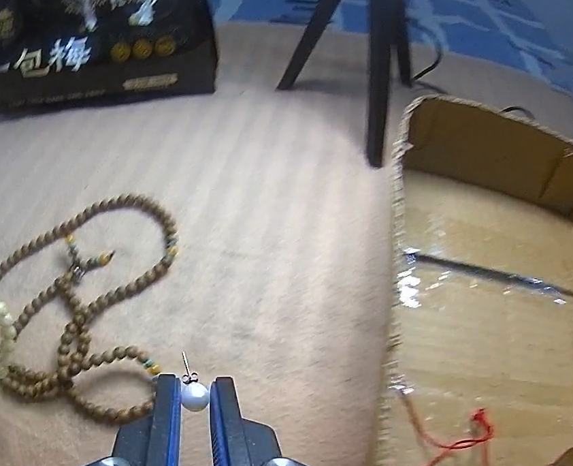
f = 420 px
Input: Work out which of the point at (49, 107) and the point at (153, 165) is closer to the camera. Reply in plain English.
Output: Comparing the point at (49, 107) and the point at (153, 165), the smaller distance from the camera belongs to the point at (153, 165).
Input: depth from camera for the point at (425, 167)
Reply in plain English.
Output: Seen from the camera, the point at (425, 167) lies at a depth of 0.294 meters.
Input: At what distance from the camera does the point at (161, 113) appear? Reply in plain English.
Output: The point at (161, 113) appears at a camera distance of 0.345 meters.
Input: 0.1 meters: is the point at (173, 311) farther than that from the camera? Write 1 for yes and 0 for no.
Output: 1
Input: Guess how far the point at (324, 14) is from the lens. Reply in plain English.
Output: The distance between the camera and the point at (324, 14) comes out to 0.311 meters.
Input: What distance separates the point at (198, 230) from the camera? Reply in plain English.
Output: The point at (198, 230) appears at a camera distance of 0.263 meters.
